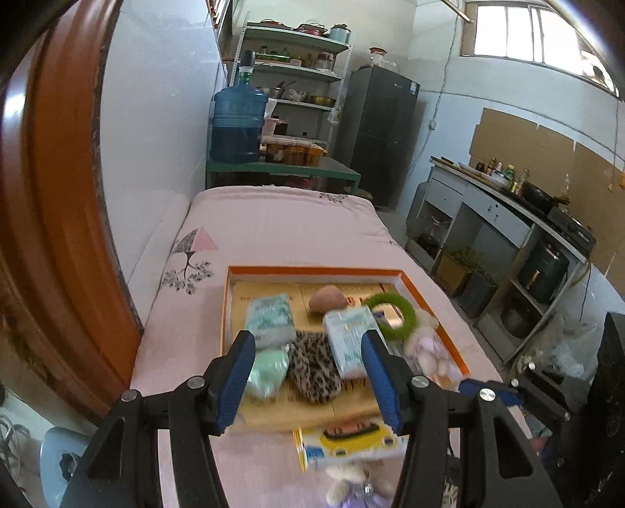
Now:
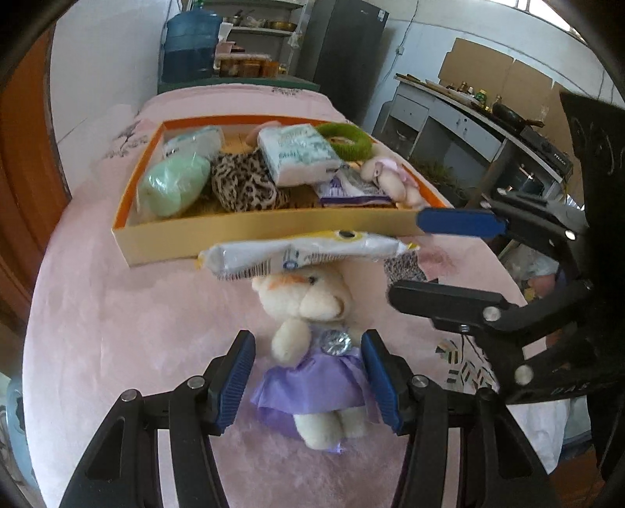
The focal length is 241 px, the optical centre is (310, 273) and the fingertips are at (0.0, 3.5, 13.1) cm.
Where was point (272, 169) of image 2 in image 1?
[338, 363]
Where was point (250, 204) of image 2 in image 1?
[321, 395]
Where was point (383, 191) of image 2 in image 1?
[419, 366]
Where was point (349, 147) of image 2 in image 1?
[398, 332]
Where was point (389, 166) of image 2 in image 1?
[427, 347]
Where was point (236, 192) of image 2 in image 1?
[310, 382]
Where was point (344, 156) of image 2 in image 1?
[392, 337]
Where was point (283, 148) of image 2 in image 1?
[347, 347]
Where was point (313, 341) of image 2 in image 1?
[350, 492]
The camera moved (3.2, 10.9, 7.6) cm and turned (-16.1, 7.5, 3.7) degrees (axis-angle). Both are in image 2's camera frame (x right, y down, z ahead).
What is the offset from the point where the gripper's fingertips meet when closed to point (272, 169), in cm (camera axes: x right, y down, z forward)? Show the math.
Same point in image 1: (338, 363)
Lens distortion: too large to triangulate
Depth ≈ 17.8 cm
Right of the camera ≈ -3.0 cm
Down from the camera ≈ -8.3 cm
Offset = (right, down, depth) - fingertips = (-3.0, -8.3, 17.8) - (0.0, 3.5, 13.1) = (-3.0, -11.8, 4.7) cm
If I closed now, would that point be between the fingertips? no
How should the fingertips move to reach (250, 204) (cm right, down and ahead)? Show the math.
Same point in image 1: (321, 395)
Lens distortion: too large to triangulate
Depth ≈ 17.4 cm
Right of the camera ≈ -4.6 cm
Down from the camera ≈ -5.2 cm
Offset = (right, down, depth) - fingertips = (-4.6, -5.2, 17.4) - (0.0, 3.5, 13.1) = (-4.6, -8.7, 4.3) cm
If I closed now, would that point be between the fingertips? no
